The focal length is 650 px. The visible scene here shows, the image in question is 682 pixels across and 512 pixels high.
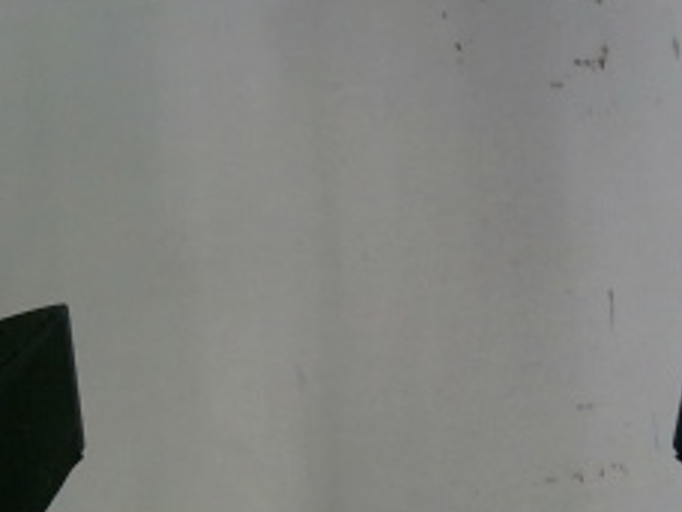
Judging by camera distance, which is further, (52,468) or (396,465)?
(396,465)

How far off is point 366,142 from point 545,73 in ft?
0.247

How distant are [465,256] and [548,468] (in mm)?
89

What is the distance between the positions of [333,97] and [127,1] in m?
0.085

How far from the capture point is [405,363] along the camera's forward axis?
24.8cm

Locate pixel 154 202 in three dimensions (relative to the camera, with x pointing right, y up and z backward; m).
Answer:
(-0.070, 0.020, -0.242)

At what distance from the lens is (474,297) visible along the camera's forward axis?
0.252 m

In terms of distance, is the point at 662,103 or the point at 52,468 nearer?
the point at 52,468

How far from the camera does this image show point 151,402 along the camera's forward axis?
9.37 inches

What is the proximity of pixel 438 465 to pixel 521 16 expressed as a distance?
0.578ft

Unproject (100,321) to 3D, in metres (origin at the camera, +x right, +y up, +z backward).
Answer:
(-0.090, -0.025, -0.238)

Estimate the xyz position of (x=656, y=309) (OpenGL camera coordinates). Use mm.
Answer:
(124, -21, -259)

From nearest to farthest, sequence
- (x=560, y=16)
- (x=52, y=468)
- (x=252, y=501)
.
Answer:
(x=52, y=468) < (x=252, y=501) < (x=560, y=16)

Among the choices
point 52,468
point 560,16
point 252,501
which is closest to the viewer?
point 52,468

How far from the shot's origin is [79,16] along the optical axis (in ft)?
0.796

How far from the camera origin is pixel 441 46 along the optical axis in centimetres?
25.5

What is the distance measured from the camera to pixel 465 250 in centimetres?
25.2

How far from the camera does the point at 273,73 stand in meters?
0.249

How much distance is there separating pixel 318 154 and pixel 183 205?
54mm

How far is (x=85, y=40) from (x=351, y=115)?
103 millimetres

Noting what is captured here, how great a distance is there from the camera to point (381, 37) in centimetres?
25.3

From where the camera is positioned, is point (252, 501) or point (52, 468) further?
point (252, 501)

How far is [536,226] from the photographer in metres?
0.255
